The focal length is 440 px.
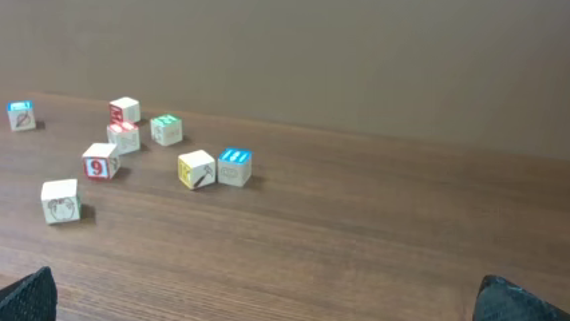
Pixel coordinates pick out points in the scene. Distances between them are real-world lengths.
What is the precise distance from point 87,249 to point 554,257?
1.401 ft

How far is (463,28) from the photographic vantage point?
1.783 ft

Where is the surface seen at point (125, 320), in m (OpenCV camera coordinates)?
(-0.117, 0.116, 0.316)

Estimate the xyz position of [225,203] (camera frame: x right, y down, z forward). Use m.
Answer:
(-0.063, 0.045, 0.456)

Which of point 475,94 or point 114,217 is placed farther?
point 475,94

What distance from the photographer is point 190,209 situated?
0.44 m

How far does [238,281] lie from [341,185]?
192 mm

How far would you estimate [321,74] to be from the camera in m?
0.60

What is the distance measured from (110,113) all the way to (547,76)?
1.988 feet

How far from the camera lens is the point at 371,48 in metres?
0.58

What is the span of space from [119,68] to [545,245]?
1.975 feet

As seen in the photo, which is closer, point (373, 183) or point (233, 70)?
point (373, 183)

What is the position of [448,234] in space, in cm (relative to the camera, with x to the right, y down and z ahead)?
(16.1, 7.3, 43.7)

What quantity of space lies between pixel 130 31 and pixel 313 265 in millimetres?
453

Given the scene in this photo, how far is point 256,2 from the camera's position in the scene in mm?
574

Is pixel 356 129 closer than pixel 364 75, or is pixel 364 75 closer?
pixel 364 75

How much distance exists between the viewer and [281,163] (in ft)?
1.78

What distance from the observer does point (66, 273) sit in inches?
13.88

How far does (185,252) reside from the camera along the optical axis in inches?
15.22

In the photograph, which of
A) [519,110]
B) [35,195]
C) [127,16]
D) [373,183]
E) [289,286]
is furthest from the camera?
[127,16]

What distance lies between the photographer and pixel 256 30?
59.2cm

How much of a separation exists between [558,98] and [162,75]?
54.7 cm

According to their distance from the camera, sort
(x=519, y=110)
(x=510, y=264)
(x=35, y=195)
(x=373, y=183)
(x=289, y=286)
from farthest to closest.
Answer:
(x=519, y=110) → (x=373, y=183) → (x=35, y=195) → (x=510, y=264) → (x=289, y=286)
